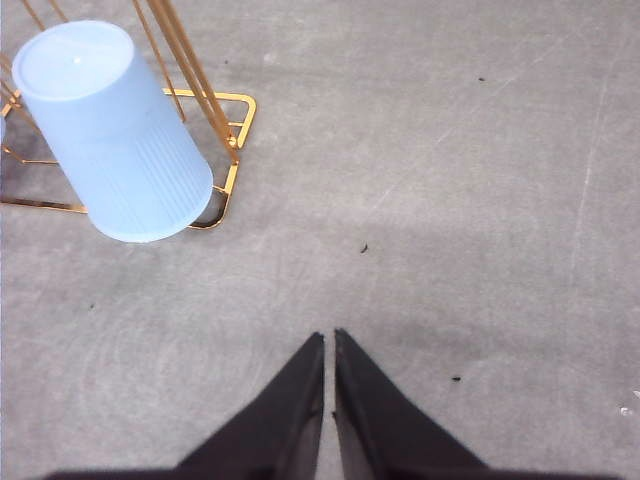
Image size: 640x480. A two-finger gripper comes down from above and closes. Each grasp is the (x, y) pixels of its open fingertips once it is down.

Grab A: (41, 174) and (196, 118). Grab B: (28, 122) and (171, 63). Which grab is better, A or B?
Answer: B

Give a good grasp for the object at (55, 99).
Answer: [[29, 157], [173, 68]]

